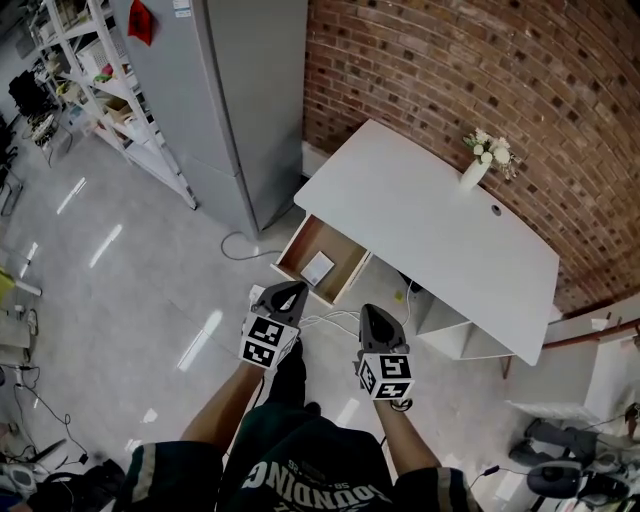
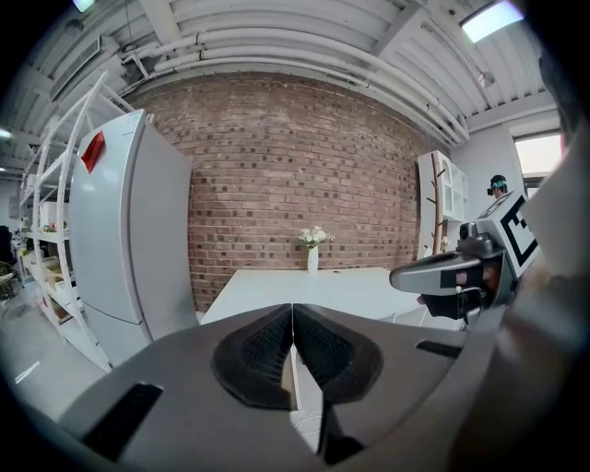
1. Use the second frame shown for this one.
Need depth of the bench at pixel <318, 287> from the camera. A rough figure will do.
78 centimeters.
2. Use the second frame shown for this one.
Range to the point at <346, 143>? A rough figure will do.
106 centimeters.
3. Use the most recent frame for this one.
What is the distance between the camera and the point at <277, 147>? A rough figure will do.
96 centimeters.
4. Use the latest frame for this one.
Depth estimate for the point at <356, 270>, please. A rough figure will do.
109 centimeters.
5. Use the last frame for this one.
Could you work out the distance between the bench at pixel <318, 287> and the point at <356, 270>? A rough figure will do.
49 centimeters.
